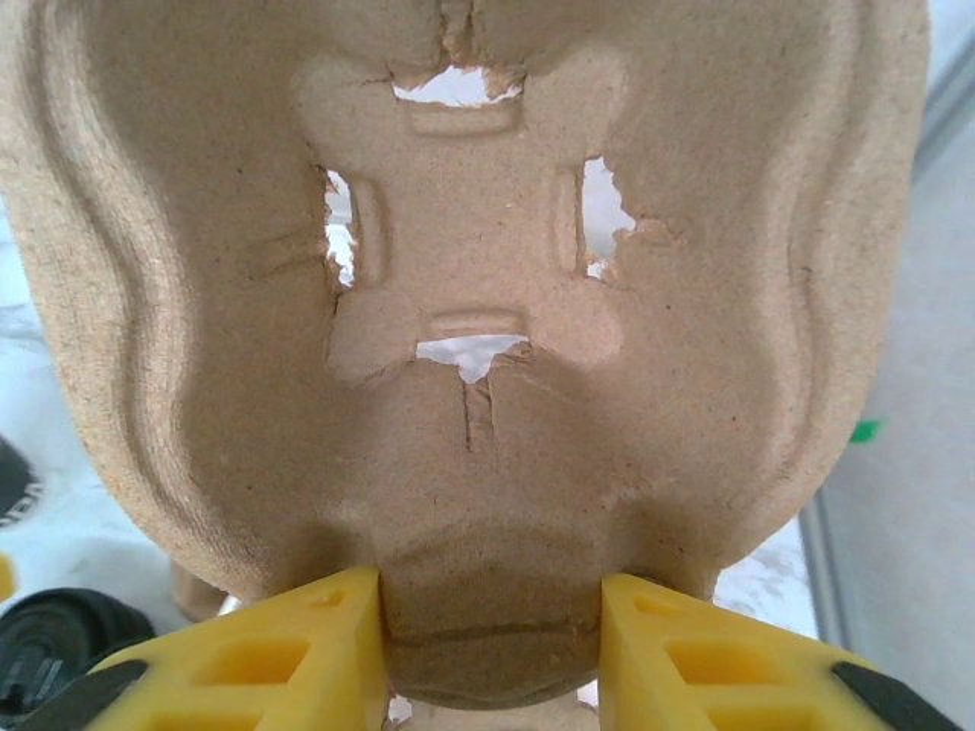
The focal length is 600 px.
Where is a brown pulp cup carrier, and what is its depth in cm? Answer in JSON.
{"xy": [259, 410], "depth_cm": 8.8}
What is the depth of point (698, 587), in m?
0.089
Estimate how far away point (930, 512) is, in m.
0.505
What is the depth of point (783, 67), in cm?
6.9
